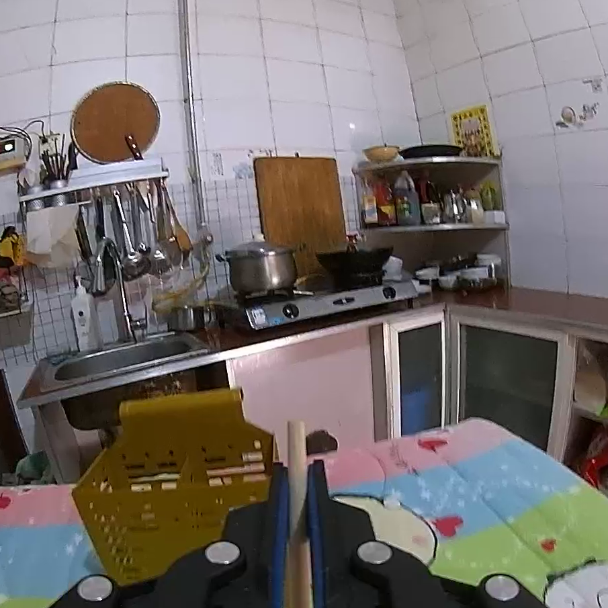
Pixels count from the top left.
- The pot located at column 261, row 267 — how wide is it in reality?
- About 22.9 cm
- I'd like to know which is nearer the camera: the pot located at column 261, row 267 or the basket located at column 187, row 458.
- The basket
